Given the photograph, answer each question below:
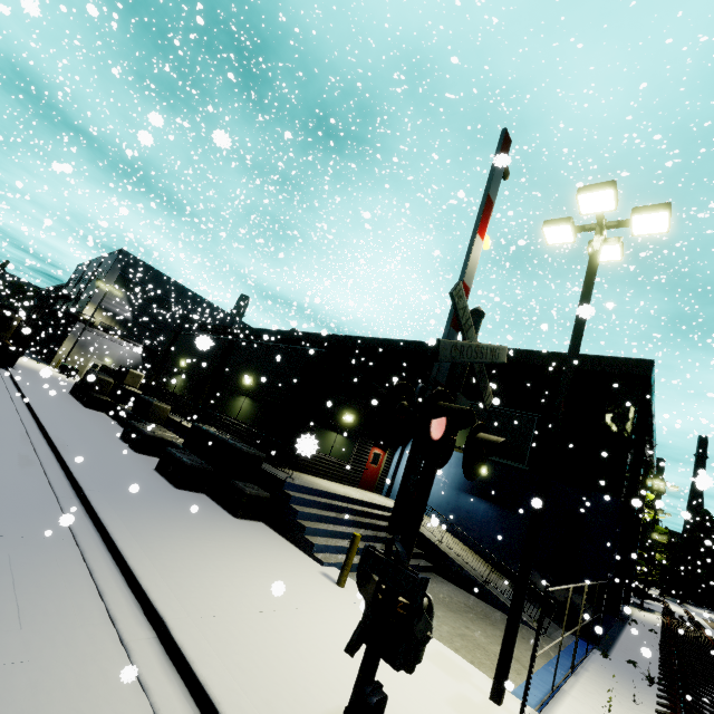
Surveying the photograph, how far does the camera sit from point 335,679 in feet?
16.0

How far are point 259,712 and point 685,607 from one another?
69.7m

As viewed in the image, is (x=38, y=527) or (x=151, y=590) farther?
(x=38, y=527)

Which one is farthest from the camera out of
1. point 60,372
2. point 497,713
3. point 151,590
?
point 60,372

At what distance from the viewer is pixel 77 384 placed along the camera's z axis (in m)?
22.7

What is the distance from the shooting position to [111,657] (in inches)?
164

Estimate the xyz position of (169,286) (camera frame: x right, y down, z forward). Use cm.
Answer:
(-2386, -899, 4531)

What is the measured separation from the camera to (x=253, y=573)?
719cm

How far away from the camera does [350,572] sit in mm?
9945

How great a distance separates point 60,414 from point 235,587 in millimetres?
14125

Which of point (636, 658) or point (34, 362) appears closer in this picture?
point (636, 658)

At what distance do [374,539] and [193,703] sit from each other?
30.2ft

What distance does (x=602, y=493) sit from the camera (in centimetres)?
1401

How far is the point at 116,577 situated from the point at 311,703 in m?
3.59

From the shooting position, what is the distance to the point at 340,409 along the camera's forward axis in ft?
54.5

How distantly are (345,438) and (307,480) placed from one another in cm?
396

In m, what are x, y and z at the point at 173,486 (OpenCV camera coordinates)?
(-5.72, 4.05, 11.13)

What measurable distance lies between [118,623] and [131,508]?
13.2ft

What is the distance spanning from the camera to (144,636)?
15.1 feet

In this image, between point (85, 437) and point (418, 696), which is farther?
point (85, 437)

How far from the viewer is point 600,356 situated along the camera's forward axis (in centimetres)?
1566

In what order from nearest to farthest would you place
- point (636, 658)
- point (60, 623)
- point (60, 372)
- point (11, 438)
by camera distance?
1. point (60, 623)
2. point (11, 438)
3. point (636, 658)
4. point (60, 372)

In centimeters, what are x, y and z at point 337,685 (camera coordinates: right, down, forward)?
(-26, 440, 478)
